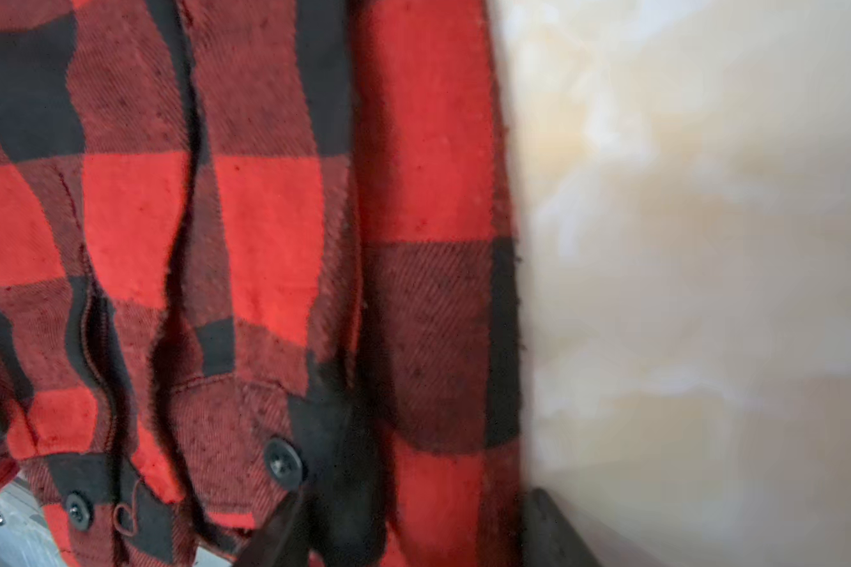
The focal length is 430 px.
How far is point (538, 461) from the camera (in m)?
0.089
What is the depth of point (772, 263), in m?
0.062
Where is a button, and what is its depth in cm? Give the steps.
Position in the image: (283, 457)
Opposite edges: (268, 441), (299, 485)
Span in the image = √((299 - 268)² + (485 - 441)²) = 54 px
Physical span ≈ 1.1 cm
Distance from the camera = focal length × physical span / span in the image = 430 × 1.1 / 54 = 8.8 cm
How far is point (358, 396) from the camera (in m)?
0.089
